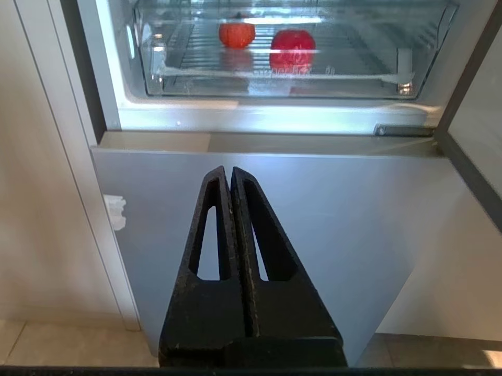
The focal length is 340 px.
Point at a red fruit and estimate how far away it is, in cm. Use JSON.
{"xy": [291, 61], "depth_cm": 56.2}
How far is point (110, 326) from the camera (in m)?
1.137
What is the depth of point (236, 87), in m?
0.574
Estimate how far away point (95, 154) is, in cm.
57.2
